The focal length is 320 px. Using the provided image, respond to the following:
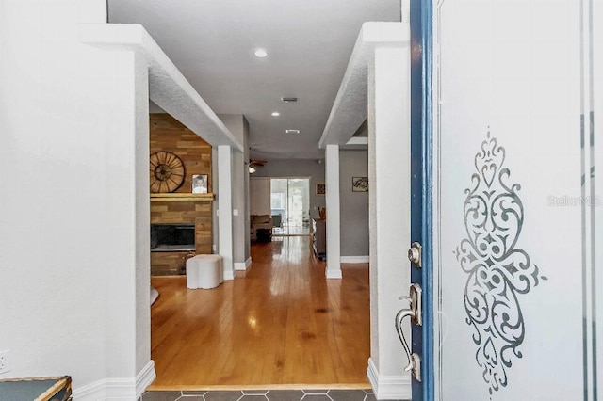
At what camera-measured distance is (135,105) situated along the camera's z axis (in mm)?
2020

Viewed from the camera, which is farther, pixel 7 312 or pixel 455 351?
pixel 7 312

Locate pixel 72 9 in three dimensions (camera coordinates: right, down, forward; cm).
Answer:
(-136, -113, 189)

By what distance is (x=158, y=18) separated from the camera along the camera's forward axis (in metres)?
2.64

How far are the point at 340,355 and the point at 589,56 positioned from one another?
2.55 m

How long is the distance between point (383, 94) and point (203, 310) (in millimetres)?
3105

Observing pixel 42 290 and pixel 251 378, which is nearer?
pixel 42 290

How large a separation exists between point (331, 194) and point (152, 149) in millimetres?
3343

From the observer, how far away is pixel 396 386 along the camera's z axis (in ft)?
6.50

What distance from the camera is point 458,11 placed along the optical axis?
75cm

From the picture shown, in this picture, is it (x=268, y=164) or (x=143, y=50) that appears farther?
(x=268, y=164)

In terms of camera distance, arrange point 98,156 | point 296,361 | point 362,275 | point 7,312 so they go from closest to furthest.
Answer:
point 7,312, point 98,156, point 296,361, point 362,275

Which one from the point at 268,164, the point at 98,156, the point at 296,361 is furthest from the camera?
the point at 268,164

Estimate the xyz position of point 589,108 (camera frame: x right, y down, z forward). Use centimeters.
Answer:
(43, -14, 47)

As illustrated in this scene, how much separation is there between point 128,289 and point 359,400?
1.59m

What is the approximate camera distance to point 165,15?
2.60 m

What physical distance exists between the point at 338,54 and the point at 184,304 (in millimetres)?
3447

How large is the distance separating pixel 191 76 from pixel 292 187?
9.57 metres

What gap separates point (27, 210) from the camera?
1.69 m

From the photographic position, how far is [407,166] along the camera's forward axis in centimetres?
207

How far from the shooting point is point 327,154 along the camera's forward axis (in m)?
5.29

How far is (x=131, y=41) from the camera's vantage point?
195 cm

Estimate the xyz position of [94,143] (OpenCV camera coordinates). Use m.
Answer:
(-1.27, -0.35, 1.96)
